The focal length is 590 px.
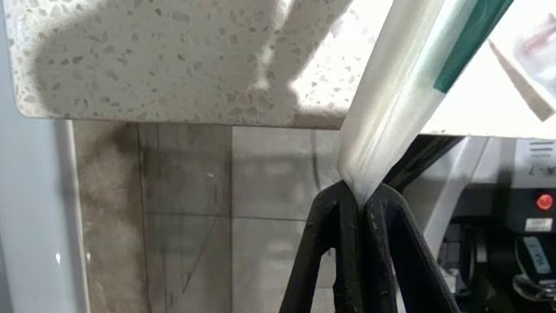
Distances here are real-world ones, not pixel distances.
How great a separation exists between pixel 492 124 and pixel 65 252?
0.42m

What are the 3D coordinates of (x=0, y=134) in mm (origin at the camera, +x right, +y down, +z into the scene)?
(-235, -17, 513)

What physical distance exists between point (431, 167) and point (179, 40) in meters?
0.68

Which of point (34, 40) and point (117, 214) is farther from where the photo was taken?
point (117, 214)

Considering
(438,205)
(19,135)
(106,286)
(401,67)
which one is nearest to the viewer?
(401,67)

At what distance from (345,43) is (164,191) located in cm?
43.1

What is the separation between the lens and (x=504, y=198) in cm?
88.0

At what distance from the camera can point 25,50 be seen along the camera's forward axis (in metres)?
0.26

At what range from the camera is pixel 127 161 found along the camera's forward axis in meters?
0.56

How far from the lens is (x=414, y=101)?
110mm

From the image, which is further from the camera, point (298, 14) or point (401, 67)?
point (298, 14)

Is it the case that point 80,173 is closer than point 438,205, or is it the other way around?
point 80,173

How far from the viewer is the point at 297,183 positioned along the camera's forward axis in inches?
45.17

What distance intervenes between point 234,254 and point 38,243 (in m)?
0.67

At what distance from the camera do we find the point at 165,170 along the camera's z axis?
0.65 meters

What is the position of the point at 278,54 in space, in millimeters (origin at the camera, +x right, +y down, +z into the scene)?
(0, -43, 259)

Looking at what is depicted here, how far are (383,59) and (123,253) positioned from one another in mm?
506

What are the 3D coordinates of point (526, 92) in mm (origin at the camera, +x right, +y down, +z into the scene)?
(109, -28, 257)

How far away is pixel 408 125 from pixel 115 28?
0.18 m

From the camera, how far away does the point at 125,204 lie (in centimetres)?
56.6

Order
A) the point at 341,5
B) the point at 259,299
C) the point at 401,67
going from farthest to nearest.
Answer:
1. the point at 259,299
2. the point at 341,5
3. the point at 401,67

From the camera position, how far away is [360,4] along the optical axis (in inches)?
9.88

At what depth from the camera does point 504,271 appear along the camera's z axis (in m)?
0.93
